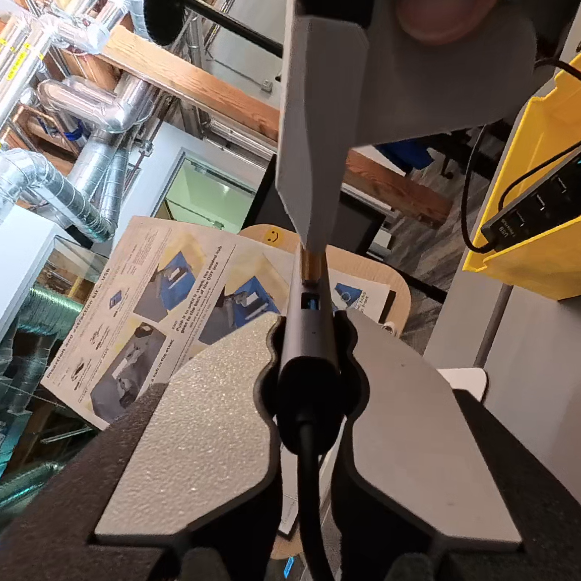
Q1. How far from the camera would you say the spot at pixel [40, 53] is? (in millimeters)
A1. 2745 mm

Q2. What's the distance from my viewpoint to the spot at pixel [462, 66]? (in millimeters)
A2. 99 mm

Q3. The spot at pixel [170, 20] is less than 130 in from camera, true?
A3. Yes

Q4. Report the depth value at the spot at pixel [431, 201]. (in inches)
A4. 124.2 in

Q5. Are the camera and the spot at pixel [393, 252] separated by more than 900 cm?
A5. No

